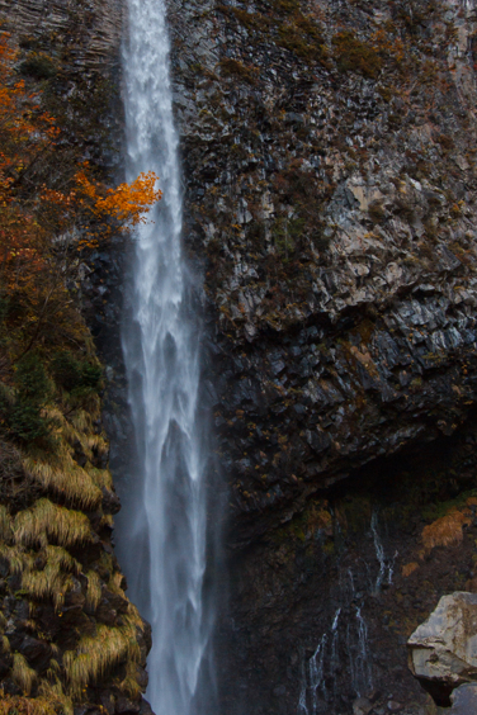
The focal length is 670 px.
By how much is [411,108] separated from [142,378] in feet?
32.9

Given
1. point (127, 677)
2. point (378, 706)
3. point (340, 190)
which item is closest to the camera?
point (127, 677)

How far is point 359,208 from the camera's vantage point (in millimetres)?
15231

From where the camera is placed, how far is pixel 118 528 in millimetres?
11860

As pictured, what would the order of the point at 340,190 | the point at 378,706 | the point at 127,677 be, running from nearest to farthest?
the point at 127,677, the point at 378,706, the point at 340,190

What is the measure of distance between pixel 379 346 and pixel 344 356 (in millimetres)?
821

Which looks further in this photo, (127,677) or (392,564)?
(392,564)

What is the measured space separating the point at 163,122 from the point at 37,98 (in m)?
2.82

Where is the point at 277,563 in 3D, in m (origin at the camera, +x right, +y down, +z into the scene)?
(0.73, 4.09, 13.93)

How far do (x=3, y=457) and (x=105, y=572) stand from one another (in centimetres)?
192

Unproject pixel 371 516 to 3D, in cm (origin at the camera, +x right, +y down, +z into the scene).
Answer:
(281, 337, 1500)

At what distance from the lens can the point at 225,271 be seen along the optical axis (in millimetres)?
14004

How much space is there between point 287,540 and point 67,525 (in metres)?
7.46

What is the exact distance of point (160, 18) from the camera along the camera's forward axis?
48.1ft

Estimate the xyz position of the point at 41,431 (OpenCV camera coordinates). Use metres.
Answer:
(-2.26, 0.83, 7.57)

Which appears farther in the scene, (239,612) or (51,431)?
(239,612)

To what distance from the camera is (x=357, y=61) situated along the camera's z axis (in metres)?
16.7

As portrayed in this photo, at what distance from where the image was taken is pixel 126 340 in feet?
42.3

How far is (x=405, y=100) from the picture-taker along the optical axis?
1683 cm

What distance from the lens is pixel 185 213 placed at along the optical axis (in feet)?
46.0

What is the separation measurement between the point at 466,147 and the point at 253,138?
5.68 meters

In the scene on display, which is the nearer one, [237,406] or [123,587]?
[123,587]

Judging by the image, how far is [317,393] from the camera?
1381 cm
